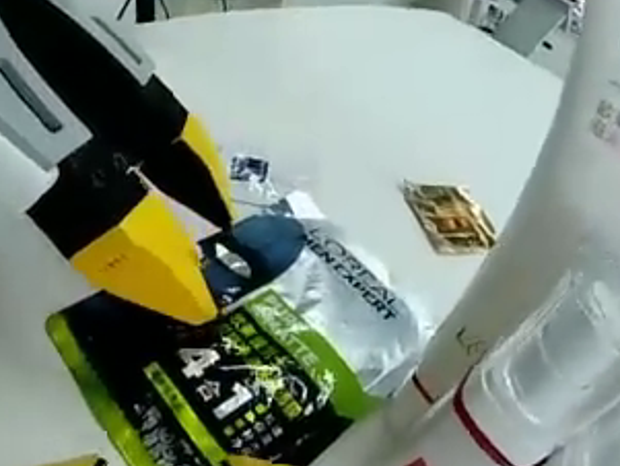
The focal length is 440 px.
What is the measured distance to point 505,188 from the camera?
1.148 ft

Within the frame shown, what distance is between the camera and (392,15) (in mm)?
756

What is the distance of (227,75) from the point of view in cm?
37.4

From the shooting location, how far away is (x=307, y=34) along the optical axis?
522 millimetres

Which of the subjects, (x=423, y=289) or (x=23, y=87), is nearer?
(x=23, y=87)

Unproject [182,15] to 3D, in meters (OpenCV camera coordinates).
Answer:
(-0.769, -1.515, 2.658)

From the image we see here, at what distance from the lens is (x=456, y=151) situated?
371 mm

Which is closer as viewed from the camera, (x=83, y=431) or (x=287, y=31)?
(x=83, y=431)

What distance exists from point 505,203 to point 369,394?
0.740ft

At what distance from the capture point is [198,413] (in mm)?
148

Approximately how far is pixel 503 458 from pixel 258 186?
20.8cm

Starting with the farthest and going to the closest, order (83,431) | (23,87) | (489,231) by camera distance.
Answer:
(489,231) > (83,431) > (23,87)

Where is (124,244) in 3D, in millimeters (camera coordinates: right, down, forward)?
(-48, 3, 107)

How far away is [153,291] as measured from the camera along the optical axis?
0.119 meters

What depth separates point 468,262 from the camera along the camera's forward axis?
10.31 inches

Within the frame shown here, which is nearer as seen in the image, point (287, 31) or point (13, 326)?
point (13, 326)

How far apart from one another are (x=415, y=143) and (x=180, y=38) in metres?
0.272

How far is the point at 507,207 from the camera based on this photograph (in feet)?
1.072

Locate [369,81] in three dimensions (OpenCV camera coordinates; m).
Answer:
(0.070, -0.156, 0.440)

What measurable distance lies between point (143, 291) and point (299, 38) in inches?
18.16

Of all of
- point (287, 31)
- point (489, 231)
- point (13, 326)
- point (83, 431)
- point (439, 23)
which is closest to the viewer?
point (83, 431)

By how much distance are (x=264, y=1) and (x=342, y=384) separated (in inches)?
139.93

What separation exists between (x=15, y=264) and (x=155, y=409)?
0.103m
